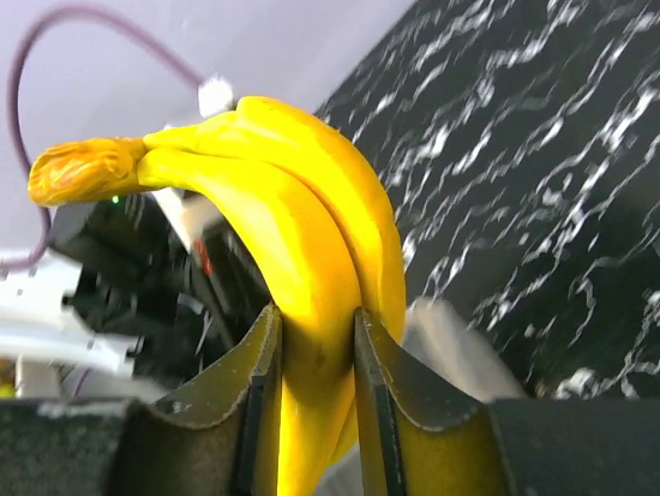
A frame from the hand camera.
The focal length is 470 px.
[INFO] the spot at (619, 160) range from camera: 16.8in.
[INFO] measured distance the spot at (532, 76) to the spot at (270, 11): 14.4in.
[INFO] camera-to-spot at (57, 330) distance: 17.0in.
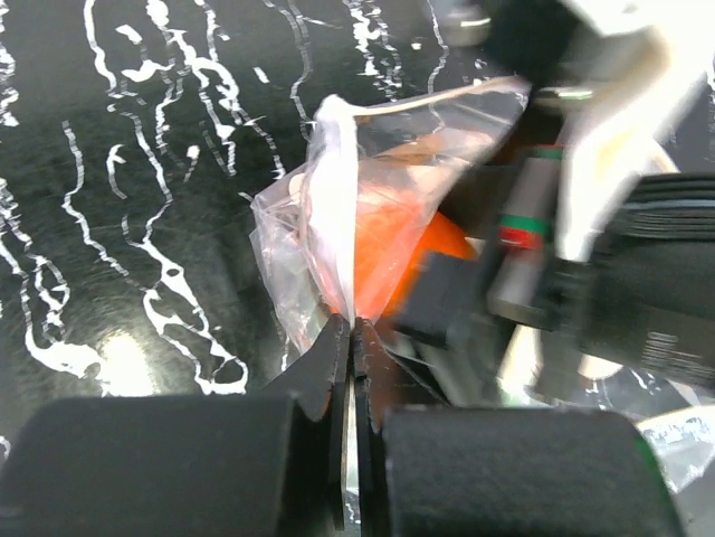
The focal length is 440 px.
[INFO] the spot at (619, 397) range from camera: 12.5in.
[INFO] measured distance the spot at (295, 88) to the spot at (230, 92): 1.4in.
[INFO] camera-to-spot at (201, 129) distance: 9.3in.
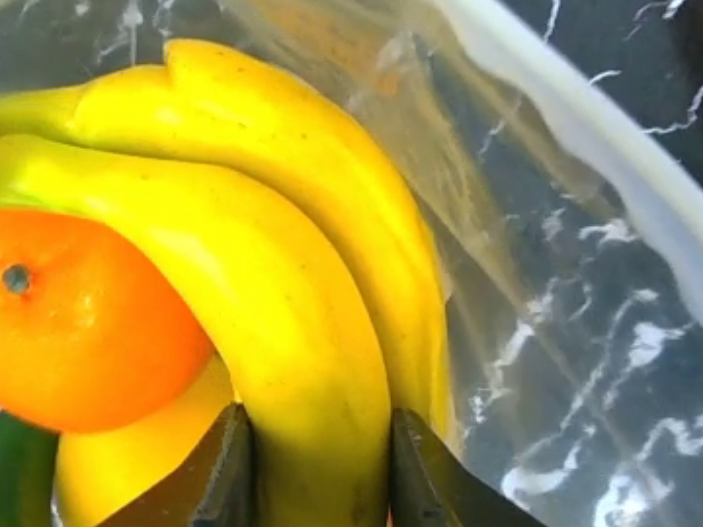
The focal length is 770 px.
[INFO] the spot at (604, 313) range from camera: 12.4in.
[INFO] measured distance the spot at (299, 422) to the spot at (120, 112): 2.5in.
[INFO] camera-to-spot at (358, 442) distance: 5.1in.
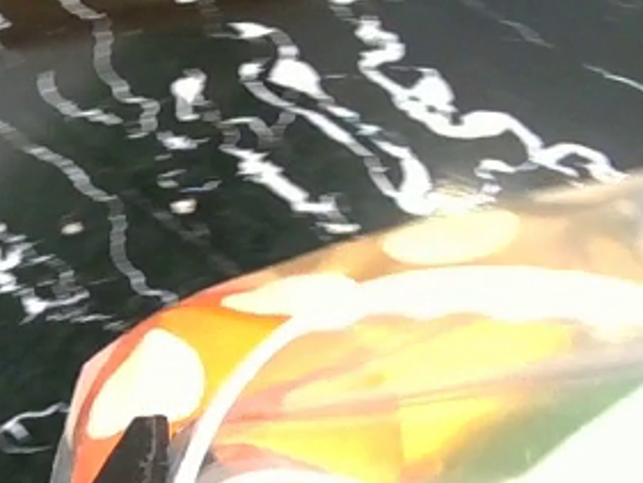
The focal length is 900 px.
[INFO] the spot at (321, 62) range from camera: 16.4in.
[INFO] measured distance the spot at (133, 252) to the spot at (165, 273): 0.6in.
[INFO] camera-to-spot at (165, 273) distance: 14.8in.
